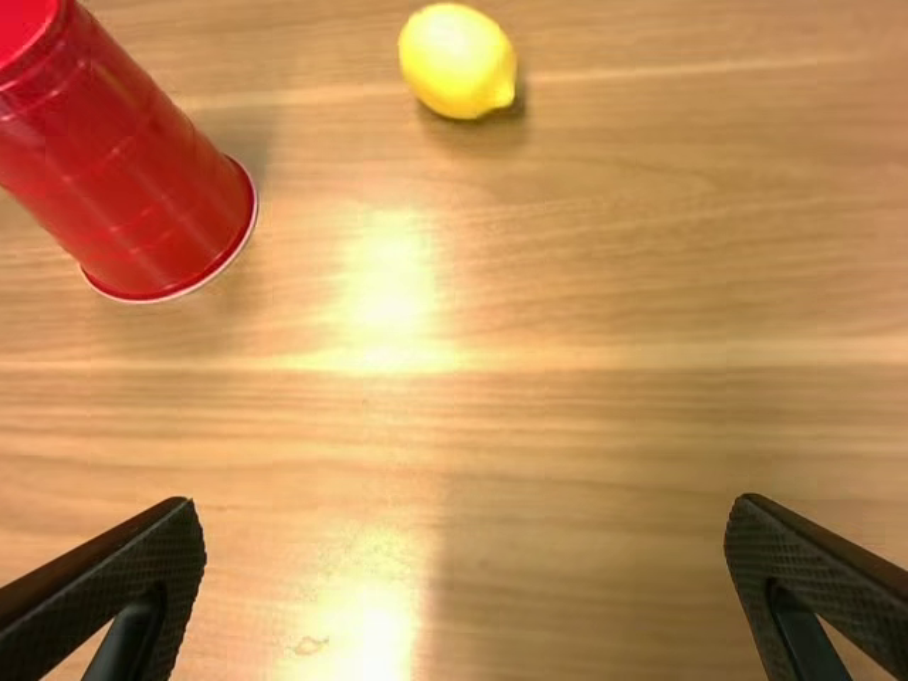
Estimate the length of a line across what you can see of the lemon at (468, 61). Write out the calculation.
Actual span ≈ 5.8 cm
Endpoints: (399, 61), (517, 61)
Span in the image = 517 − 399 = 118 px
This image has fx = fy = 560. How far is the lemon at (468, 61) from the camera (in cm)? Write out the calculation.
Depth = focal length × actual span / span in the image = 560 × 5.8 / 118 = 27.5 cm
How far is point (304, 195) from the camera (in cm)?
28.5
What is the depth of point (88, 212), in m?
0.221
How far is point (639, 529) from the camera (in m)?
0.206
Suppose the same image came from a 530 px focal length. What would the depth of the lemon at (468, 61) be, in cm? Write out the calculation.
Depth = focal length × actual span / span in the image = 530 × 5.8 / 118 = 26.1 cm
